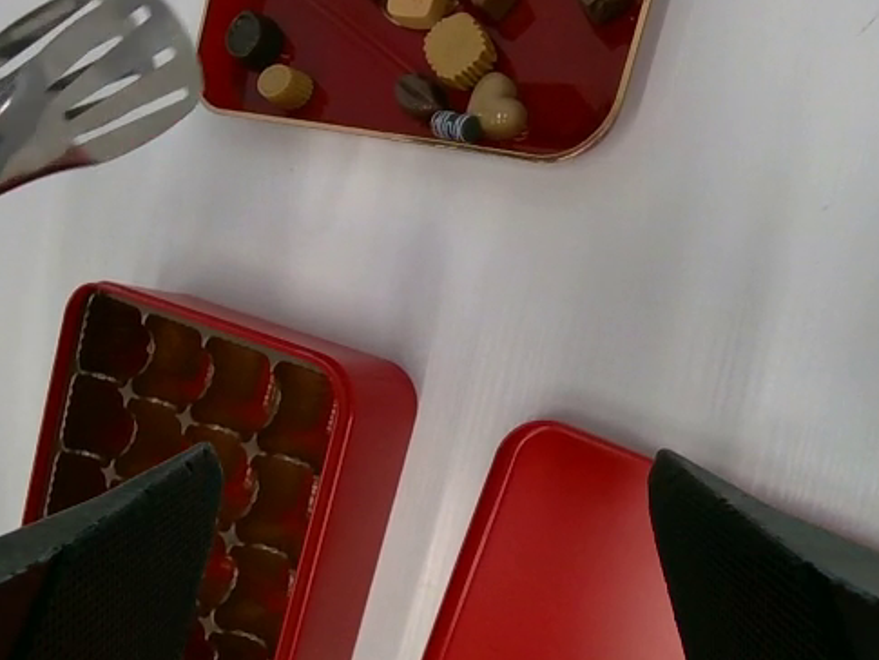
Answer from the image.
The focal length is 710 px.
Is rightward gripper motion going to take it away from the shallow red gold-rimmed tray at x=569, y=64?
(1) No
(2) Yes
(1)
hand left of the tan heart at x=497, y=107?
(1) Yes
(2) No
(1)
